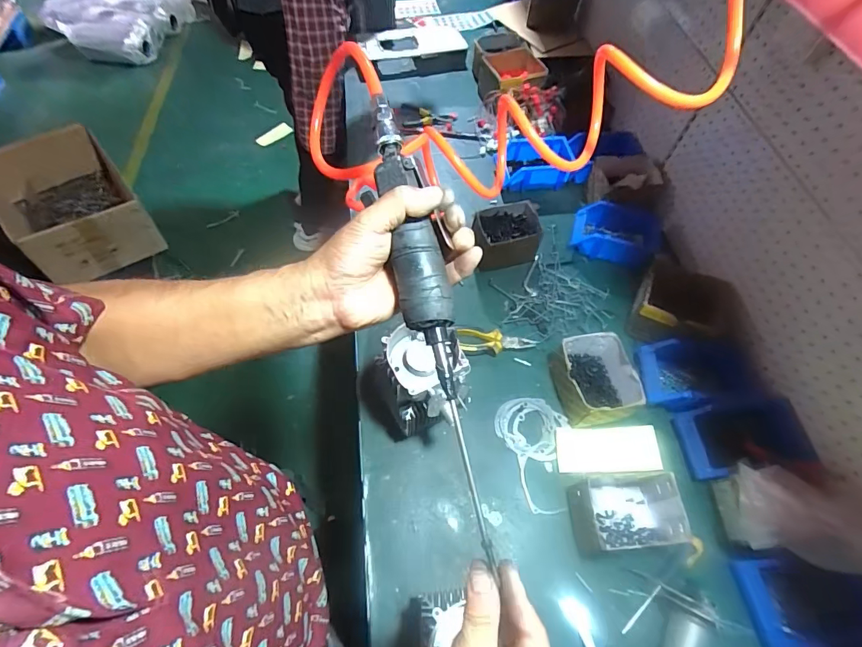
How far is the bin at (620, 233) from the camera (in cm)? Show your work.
Edges: (573, 224), (661, 243)
Real size ≈ 21.0 cm
Size in pixels = sqrt((661 - 573)^2 + (243 - 224)^2) = 90 px
Focal length ≈ 440 px
Depth = focal length * real size / size in pixels = 440 * 21.0 / 90 = 102.7 cm
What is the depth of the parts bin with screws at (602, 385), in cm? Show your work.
Edges: (580, 334), (610, 423)
Real size ≈ 17.5 cm
Size in pixels = sqrt((610 - 580)^2 + (423 - 334)^2) = 94 px
Depth = focal length * real size / size in pixels = 440 * 17.5 / 94 = 81.9 cm
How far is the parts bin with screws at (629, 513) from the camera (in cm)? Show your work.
Edges: (570, 520), (684, 505)
Real size ≈ 18.7 cm
Size in pixels = sqrt((684 - 570)^2 + (520 - 505)^2) = 115 px
Depth = focal length * real size / size in pixels = 440 * 18.7 / 115 = 71.5 cm
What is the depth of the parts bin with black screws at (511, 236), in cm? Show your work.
Edges: (476, 241), (542, 230)
Real size ≈ 15.2 cm
Size in pixels = sqrt((542 - 476)^2 + (241 - 230)^2) = 67 px
Depth = focal length * real size / size in pixels = 440 * 15.2 / 67 = 99.8 cm
